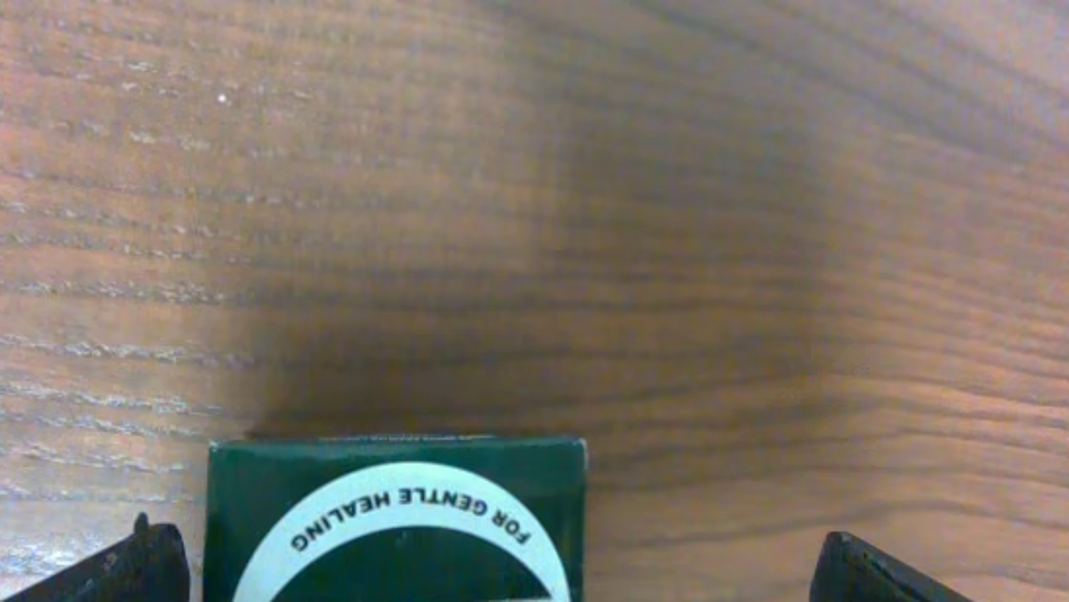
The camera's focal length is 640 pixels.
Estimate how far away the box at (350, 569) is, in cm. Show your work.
Physical size ≈ 5.7 cm
Endpoints: (206, 569), (581, 569)
Size in pixels = 581 - 206 = 375 px
Distance = focal length * physical size / size in pixels = 640 * 5.7 / 375 = 9.7 cm
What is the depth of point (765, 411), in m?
0.153
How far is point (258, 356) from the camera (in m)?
0.128
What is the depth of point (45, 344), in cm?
12.0
